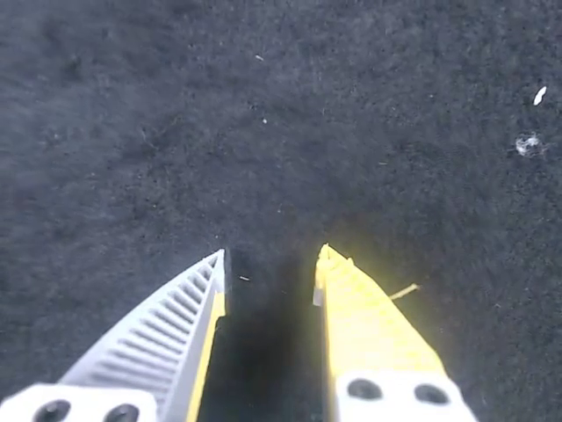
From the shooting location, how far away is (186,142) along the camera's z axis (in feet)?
0.411

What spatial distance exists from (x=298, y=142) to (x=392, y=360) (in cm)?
7.4

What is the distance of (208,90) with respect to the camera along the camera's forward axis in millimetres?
125

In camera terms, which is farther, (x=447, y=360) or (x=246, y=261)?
(x=447, y=360)

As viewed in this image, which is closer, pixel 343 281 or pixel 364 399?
pixel 364 399

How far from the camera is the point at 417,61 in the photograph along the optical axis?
13.6 centimetres

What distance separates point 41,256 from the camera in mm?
119

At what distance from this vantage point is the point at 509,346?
0.155 meters

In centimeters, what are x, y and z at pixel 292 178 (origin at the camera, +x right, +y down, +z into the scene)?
(0.7, -0.9, 13.2)

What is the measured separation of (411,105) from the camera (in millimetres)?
137

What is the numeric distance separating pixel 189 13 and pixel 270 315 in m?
0.099

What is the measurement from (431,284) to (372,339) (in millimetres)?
67

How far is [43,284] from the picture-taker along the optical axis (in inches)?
4.63

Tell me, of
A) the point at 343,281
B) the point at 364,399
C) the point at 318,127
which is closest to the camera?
the point at 364,399

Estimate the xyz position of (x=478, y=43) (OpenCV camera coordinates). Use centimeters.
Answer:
(7.2, -5.6, 13.9)

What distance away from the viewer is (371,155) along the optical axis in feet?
0.449

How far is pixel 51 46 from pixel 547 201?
0.177 m

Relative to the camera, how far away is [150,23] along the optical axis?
119 mm

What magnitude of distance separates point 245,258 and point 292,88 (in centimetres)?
5.7

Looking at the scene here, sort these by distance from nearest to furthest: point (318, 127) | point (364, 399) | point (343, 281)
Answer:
point (364, 399)
point (343, 281)
point (318, 127)

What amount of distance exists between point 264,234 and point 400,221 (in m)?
0.050

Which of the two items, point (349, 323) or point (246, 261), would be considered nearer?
point (349, 323)

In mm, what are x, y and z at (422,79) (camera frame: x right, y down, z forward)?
(52, -43, 137)
